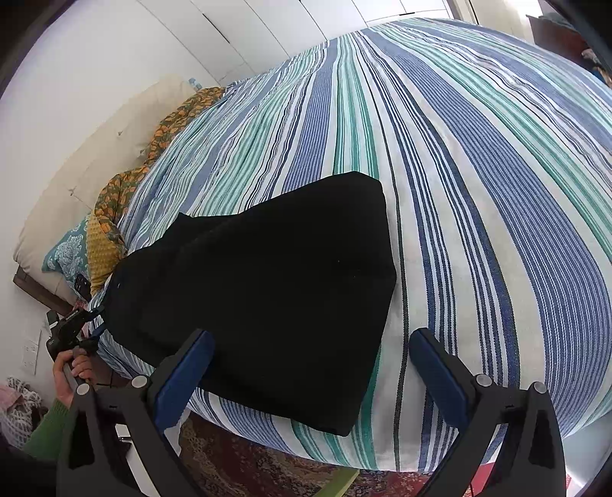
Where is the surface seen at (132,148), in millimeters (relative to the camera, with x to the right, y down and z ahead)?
(-931, -598, 861)

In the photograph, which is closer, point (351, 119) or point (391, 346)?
point (391, 346)

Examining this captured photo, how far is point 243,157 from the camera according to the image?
400 millimetres

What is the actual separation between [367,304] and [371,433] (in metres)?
0.073

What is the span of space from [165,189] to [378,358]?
0.781 m

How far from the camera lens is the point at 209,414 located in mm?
158

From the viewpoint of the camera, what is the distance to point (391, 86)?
281mm

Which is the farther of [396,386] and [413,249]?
[413,249]

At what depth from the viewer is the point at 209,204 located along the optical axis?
0.364m

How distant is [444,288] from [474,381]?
0.202 feet

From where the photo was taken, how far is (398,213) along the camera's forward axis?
0.517ft

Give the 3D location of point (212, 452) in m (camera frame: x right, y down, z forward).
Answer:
(-0.348, 0.675, 0.574)

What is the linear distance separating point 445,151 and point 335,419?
21.7cm

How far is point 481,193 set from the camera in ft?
0.425

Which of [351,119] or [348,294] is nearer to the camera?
[348,294]

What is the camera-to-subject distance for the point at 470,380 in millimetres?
63

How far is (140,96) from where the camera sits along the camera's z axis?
883 millimetres
